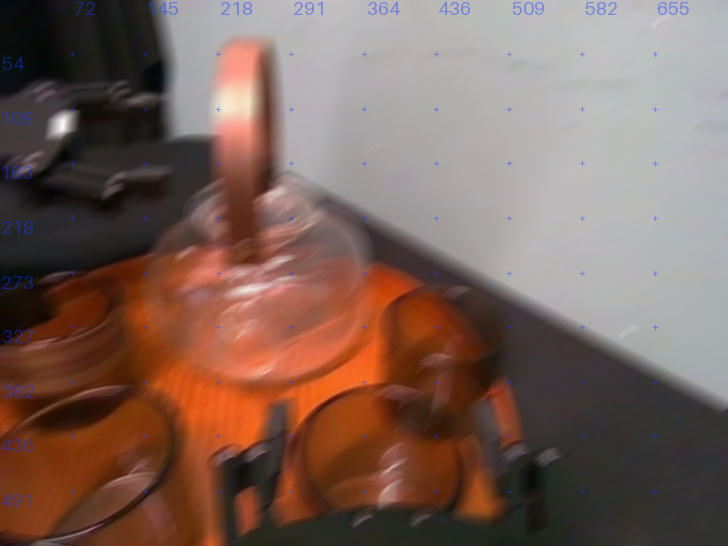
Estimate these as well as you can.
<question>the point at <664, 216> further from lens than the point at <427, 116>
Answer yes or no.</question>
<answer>no</answer>
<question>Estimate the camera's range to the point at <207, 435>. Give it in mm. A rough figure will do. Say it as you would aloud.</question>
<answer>two hundred thirty-eight millimetres</answer>
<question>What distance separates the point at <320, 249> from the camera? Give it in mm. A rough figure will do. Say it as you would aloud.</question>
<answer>two hundred sixty-three millimetres</answer>
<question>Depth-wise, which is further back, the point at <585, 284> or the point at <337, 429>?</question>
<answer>the point at <585, 284></answer>
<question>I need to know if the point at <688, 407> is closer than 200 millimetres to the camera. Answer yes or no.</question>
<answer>no</answer>
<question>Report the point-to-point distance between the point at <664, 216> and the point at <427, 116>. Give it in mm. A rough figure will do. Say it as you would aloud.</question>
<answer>two hundred twelve millimetres</answer>
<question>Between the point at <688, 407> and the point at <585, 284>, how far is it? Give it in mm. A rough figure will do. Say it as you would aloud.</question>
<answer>one hundred four millimetres</answer>
